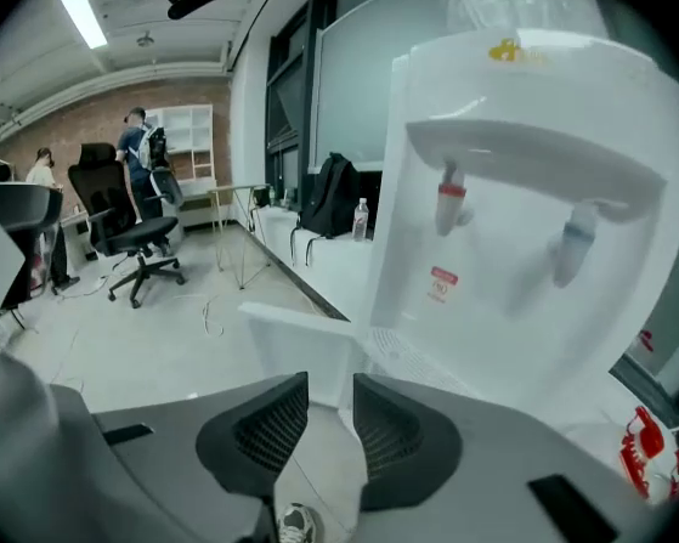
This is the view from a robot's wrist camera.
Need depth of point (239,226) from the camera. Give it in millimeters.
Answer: Approximately 2944 millimeters.
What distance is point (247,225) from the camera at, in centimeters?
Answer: Approximately 241.5 centimeters.
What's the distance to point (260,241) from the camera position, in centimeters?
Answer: Approximately 193.3 centimeters.
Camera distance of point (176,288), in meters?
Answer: Approximately 1.120 meters.
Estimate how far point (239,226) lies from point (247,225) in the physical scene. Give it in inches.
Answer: Approximately 27.5 inches.
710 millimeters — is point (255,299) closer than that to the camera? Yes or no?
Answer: No.
